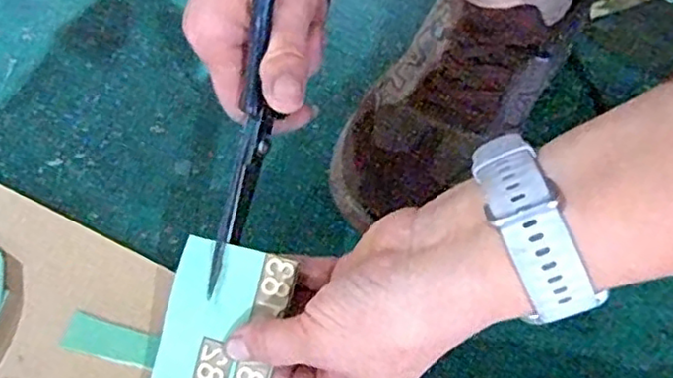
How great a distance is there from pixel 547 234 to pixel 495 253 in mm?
18

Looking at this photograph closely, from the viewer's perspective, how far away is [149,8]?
1.662 feet

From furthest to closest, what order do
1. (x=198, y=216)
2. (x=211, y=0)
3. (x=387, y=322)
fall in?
(x=198, y=216) > (x=211, y=0) > (x=387, y=322)

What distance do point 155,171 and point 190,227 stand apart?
0.049 meters

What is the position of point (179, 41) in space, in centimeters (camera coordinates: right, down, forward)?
(-11.9, -11.0, 48.9)

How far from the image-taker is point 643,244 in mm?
222

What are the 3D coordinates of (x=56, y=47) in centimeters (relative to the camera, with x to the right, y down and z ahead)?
(-20.8, -10.4, 47.1)

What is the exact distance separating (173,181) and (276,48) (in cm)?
16.5

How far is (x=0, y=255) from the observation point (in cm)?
35.8

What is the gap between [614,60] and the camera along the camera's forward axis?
1.632 ft

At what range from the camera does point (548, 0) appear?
1.320 ft

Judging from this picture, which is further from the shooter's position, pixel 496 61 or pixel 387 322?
pixel 496 61

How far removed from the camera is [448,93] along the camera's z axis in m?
0.408

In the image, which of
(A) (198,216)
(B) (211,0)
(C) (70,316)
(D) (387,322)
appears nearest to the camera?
(D) (387,322)

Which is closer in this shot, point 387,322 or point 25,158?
point 387,322

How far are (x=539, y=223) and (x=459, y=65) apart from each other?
7.97 inches

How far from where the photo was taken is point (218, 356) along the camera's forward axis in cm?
29.8

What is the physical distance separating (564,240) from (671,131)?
4.7cm

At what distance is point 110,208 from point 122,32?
0.159m

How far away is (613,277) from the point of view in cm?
22.9

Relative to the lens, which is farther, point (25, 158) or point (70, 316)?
point (25, 158)

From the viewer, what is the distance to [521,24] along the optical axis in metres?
0.403

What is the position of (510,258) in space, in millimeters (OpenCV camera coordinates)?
(59, 25, 232)
